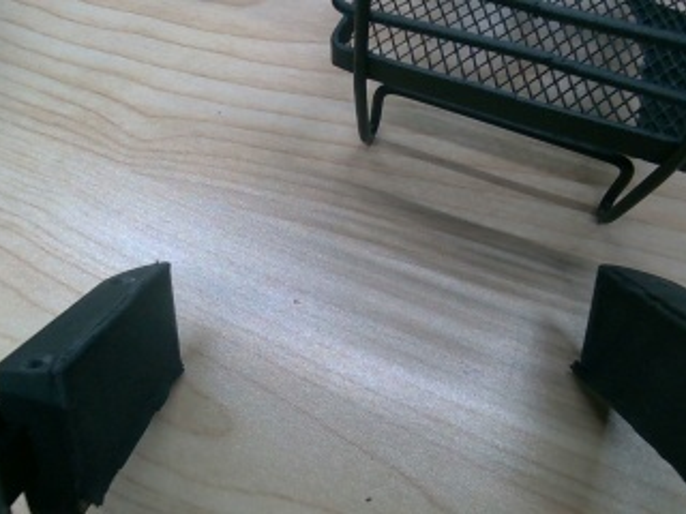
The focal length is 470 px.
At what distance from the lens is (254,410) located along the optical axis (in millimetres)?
94

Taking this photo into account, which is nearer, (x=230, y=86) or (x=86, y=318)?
(x=86, y=318)

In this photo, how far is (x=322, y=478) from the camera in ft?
0.289

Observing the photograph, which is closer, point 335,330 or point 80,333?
point 80,333

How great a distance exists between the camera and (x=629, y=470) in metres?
0.089

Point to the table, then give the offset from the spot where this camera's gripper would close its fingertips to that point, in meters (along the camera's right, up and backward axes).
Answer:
(213,161), offset (-0.043, 0.034, -0.011)

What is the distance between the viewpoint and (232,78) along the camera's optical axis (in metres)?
0.139

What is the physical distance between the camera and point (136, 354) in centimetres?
7.4

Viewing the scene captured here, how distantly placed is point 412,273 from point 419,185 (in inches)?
1.00

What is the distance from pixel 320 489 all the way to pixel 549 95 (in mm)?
93

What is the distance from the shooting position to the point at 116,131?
128 mm

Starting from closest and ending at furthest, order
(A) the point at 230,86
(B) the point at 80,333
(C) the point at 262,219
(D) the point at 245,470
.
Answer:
(B) the point at 80,333
(D) the point at 245,470
(C) the point at 262,219
(A) the point at 230,86

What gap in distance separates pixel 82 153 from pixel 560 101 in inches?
4.72

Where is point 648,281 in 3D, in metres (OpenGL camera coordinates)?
(0.052, -0.004, -0.079)

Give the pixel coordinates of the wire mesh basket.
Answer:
[577, 52]

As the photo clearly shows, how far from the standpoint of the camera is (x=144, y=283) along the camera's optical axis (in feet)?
0.255

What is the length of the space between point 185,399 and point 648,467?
9.2 centimetres

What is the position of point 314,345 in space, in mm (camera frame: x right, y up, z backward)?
(-6, -19, -100)

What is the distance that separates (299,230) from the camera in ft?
0.374
